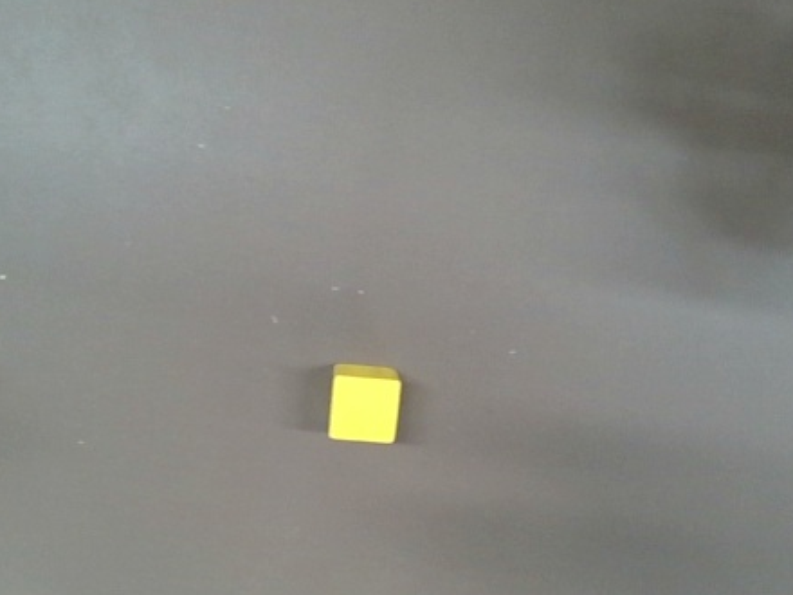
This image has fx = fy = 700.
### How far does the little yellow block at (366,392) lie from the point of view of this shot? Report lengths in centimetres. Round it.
The camera is 52 centimetres from the little yellow block at (366,392).

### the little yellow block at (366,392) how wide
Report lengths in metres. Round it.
roughly 0.05 metres

